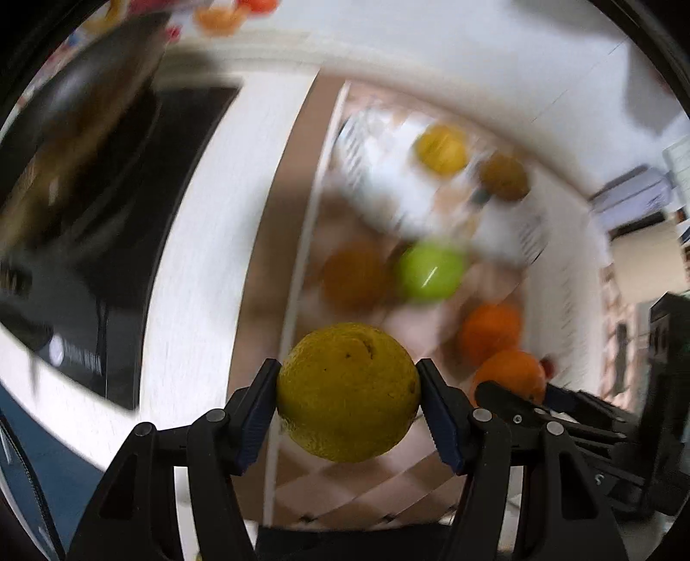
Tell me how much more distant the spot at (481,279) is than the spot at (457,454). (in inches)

8.2

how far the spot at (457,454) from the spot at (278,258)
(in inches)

8.2

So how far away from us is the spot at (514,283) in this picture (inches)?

11.0

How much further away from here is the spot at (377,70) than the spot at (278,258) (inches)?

1.9

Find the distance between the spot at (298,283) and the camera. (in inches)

9.0

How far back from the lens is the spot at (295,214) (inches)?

9.4

